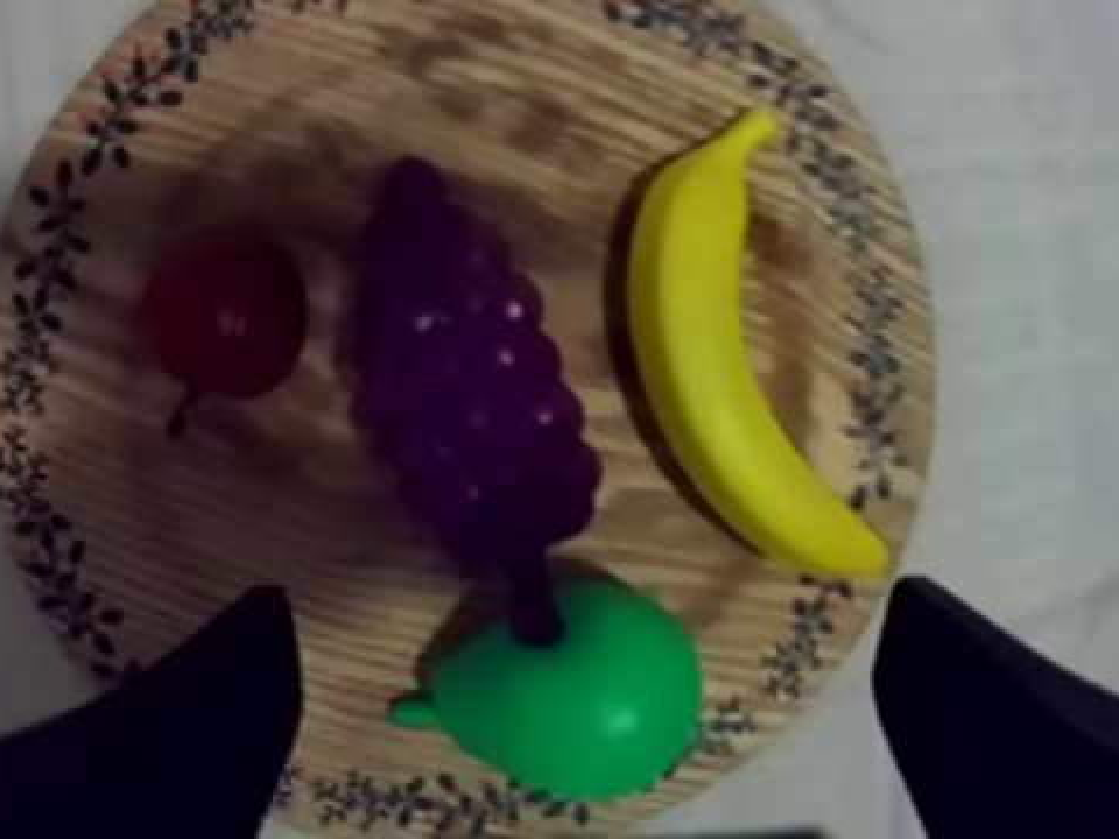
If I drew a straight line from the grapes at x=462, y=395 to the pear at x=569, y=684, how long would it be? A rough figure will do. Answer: That's roughly 3 inches.
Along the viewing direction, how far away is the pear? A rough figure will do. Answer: It's roughly 9 inches from the lens.
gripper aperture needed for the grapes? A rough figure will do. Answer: Probably around 2 inches.
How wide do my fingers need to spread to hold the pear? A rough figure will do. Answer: 3 inches
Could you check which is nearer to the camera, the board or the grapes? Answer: The grapes are in front.
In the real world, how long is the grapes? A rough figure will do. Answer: Maybe 5 inches.
